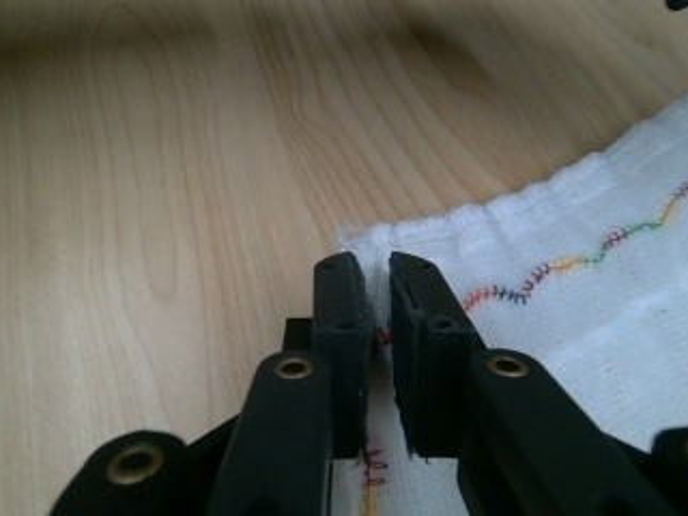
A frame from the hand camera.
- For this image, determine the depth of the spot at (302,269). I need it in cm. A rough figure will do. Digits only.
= 14
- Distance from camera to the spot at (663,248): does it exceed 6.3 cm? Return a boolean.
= True
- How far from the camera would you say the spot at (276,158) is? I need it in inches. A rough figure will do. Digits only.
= 6
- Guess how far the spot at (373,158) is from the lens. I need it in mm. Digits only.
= 164
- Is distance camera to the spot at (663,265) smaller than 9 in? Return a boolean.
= True
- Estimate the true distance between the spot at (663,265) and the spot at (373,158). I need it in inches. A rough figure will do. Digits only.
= 4
